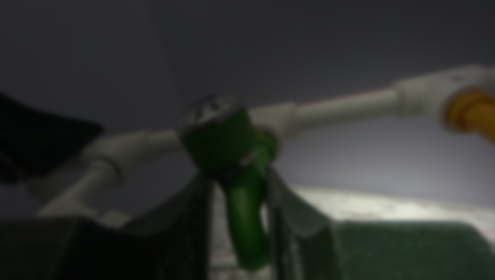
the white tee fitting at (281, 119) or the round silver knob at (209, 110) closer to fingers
the round silver knob
